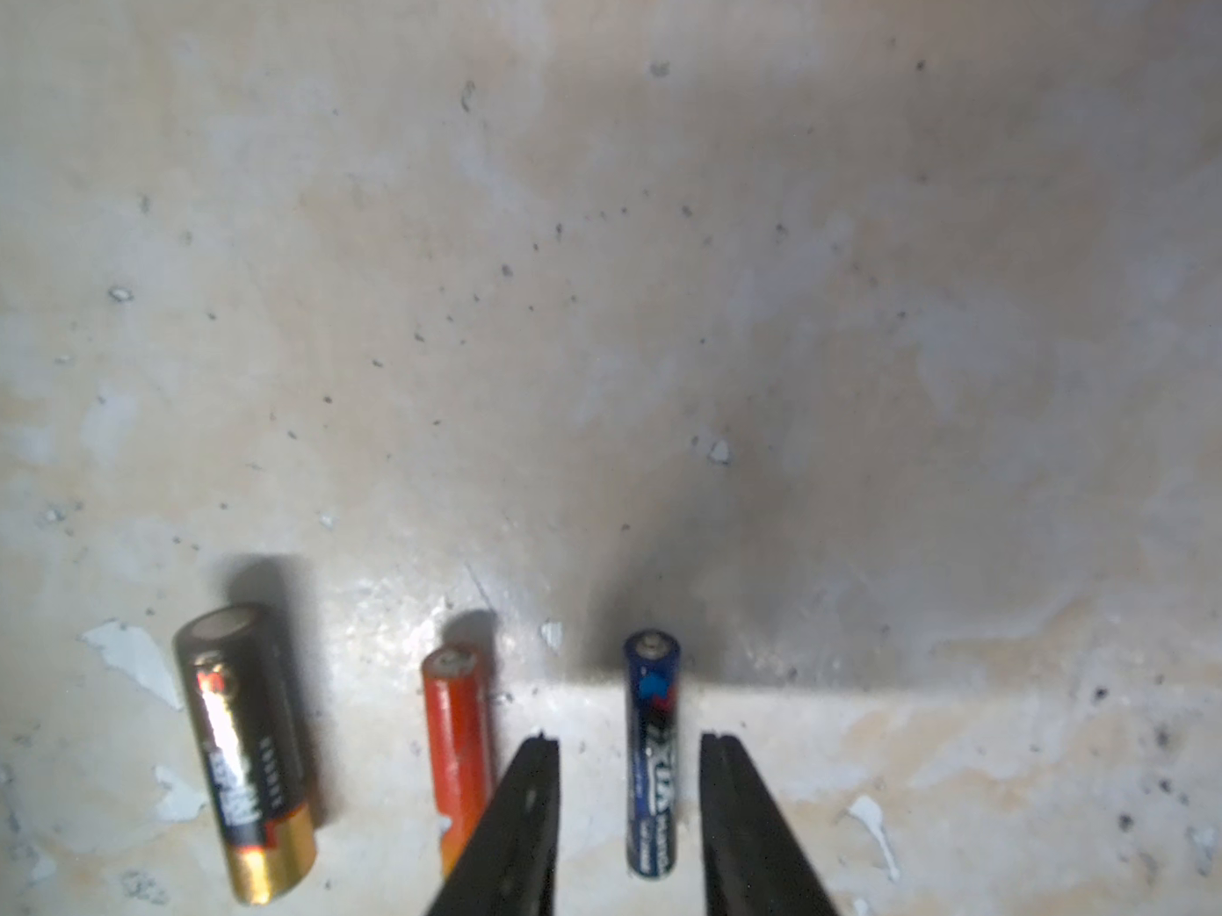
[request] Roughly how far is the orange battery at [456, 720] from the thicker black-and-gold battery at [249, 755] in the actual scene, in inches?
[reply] 1.4 in
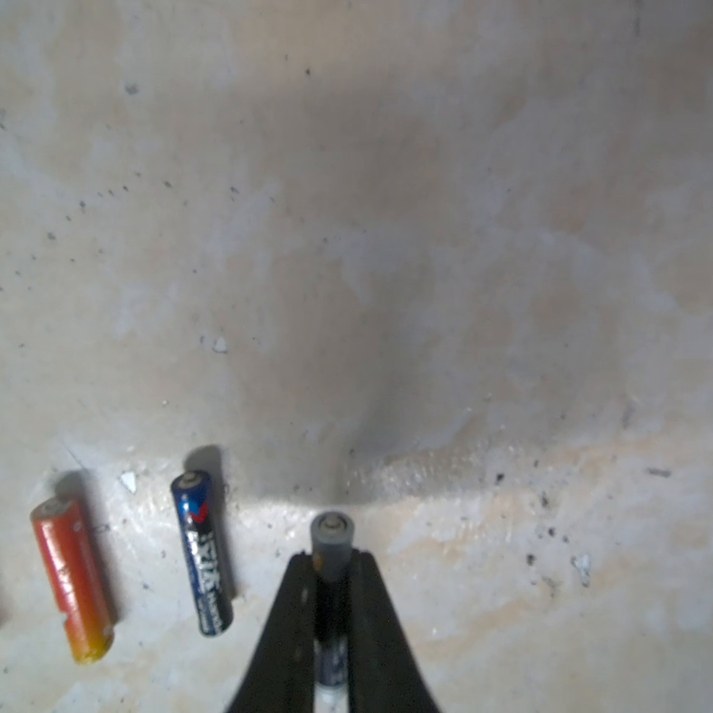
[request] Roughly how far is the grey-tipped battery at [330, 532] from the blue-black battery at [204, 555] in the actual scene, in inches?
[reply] 1.5 in
